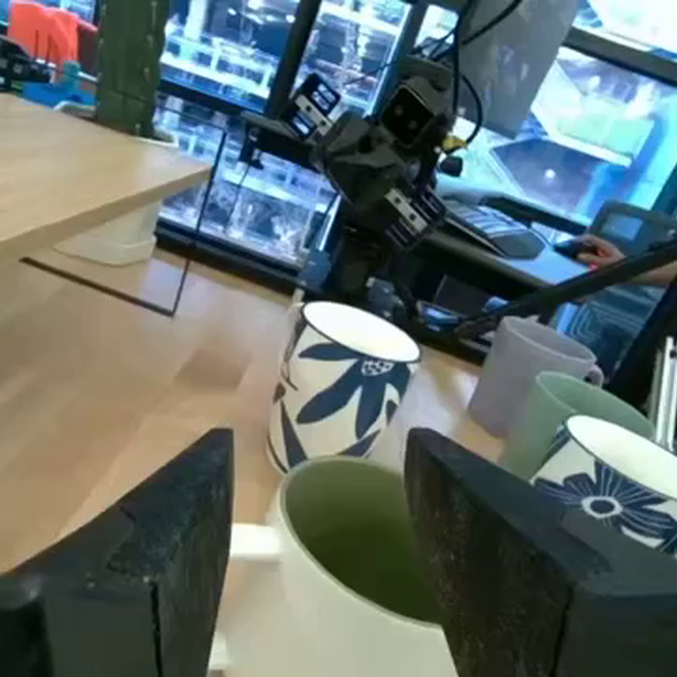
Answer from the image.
What's the distance from the claw tips to the white mug at (608, 472) in inches? Digits only.
=> 11.0
At what distance from the camera does the teal green ceramic mug at (538, 424) appear in inches? Digits only.
=> 17.4
For the next grasp on the white handle at (252, 536), shift left or shift right?
=> left
up or down, tool frame, gripper line to the white handle at (252, 536), how far
[inches]
=> down 3.5
Tell me how much farther the gripper must advance to line up with the white handle at (252, 536). [inches] Digits only.
=> 3.6
Left/right offset of the teal green ceramic mug at (538, 424) with respect to the end effector in inches?
=> right 7.5
